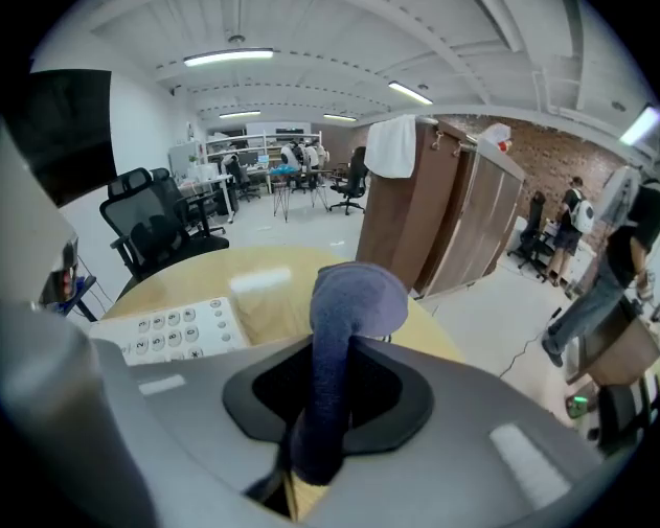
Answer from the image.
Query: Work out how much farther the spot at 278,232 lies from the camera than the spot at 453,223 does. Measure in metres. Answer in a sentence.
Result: It's 1.50 metres deeper.
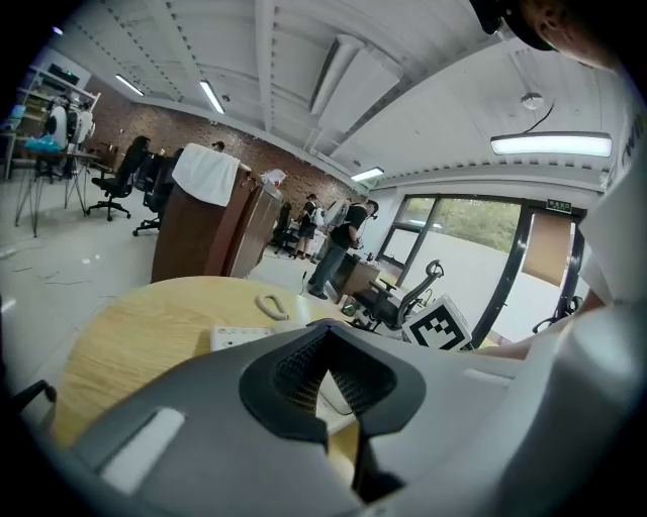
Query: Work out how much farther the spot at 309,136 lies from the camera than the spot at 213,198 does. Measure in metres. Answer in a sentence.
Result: It's 2.32 metres deeper.
